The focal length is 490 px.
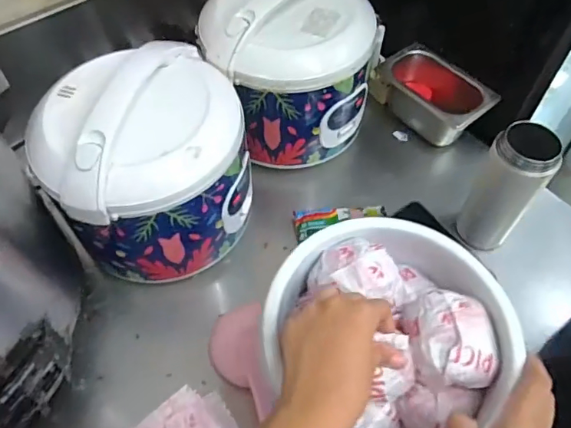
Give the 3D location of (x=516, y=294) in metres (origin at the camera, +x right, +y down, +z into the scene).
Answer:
(0.333, 0.114, 0.720)

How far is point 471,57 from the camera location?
76.6 cm

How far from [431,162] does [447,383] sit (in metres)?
0.475

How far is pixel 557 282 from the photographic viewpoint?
70.3 centimetres

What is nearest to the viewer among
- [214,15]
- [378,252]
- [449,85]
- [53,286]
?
[378,252]

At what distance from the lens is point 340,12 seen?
663 millimetres

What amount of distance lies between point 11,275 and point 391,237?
1.228ft

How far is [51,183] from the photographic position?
524mm

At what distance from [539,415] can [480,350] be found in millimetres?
63

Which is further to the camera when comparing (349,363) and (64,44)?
(64,44)

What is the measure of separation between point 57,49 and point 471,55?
2.299 ft

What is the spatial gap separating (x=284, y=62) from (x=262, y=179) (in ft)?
0.712

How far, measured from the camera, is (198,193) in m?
0.539

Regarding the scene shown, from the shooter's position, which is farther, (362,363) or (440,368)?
(440,368)

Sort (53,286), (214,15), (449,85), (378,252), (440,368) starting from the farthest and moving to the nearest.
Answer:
(449,85), (214,15), (53,286), (378,252), (440,368)

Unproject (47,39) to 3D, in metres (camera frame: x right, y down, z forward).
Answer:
(-0.409, -0.301, 0.814)

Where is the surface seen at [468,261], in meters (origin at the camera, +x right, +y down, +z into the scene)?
(0.165, 0.041, 0.449)

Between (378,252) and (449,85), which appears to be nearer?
(378,252)

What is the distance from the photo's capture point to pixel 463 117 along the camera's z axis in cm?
74.0

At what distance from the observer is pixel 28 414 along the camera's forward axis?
0.540 meters

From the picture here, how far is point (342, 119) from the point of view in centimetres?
71.3

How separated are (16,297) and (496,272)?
624 mm

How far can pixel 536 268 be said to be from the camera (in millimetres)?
712
